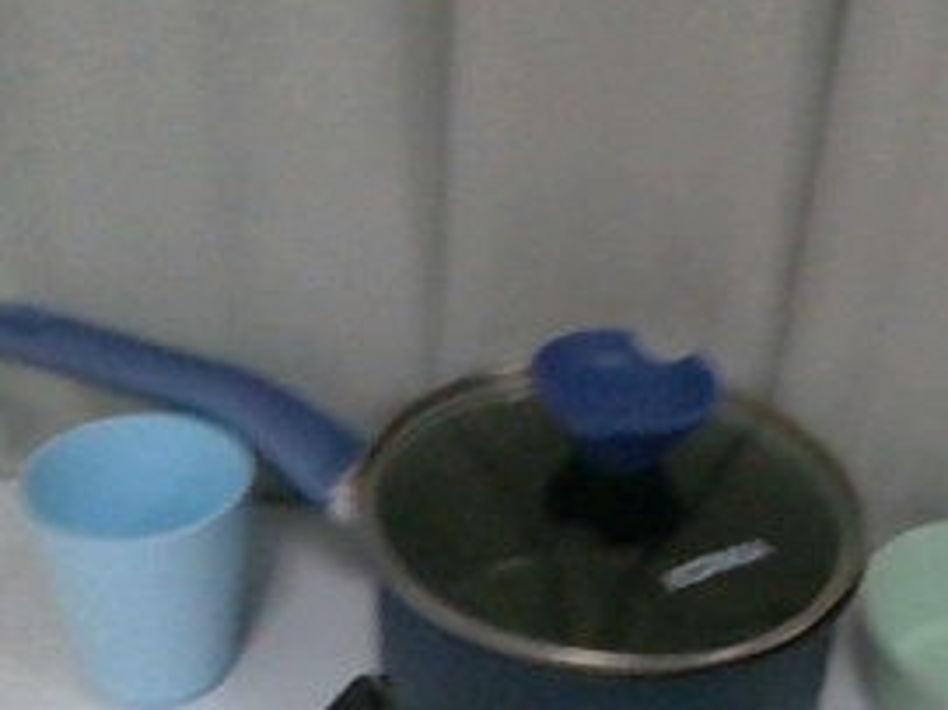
If the dark blue saucepan were exchanged with the light blue cup, would the dark blue saucepan have to travel leftward in the camera's view? yes
Moving a pointer rightward across the image, is the dark blue saucepan reached after the light blue cup? yes
